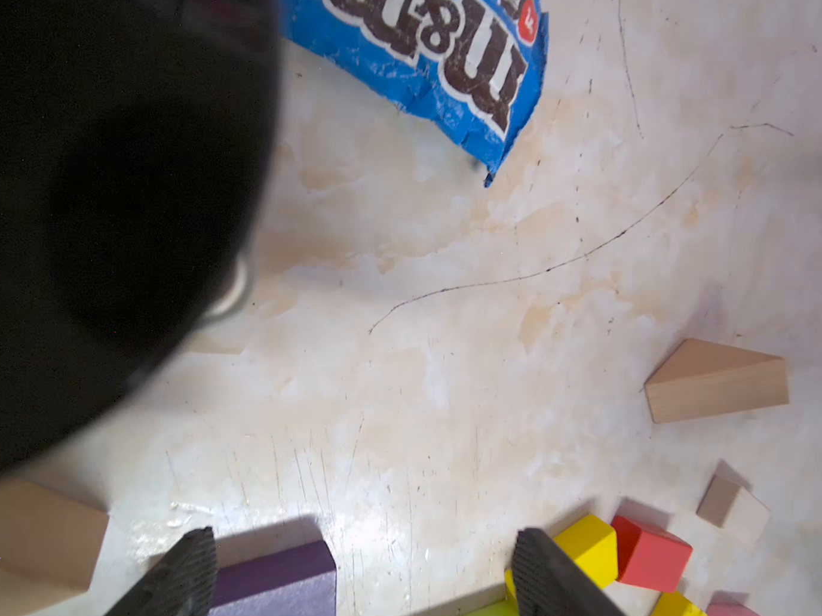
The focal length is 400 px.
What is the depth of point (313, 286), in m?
0.133
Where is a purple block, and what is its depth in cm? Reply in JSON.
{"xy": [273, 604], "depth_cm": 13.3}
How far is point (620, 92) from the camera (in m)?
0.173
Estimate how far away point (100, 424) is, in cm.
11.6
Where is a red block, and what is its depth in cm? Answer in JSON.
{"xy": [651, 553], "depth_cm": 22.1}
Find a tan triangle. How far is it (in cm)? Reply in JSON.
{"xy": [699, 359], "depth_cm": 21.2}
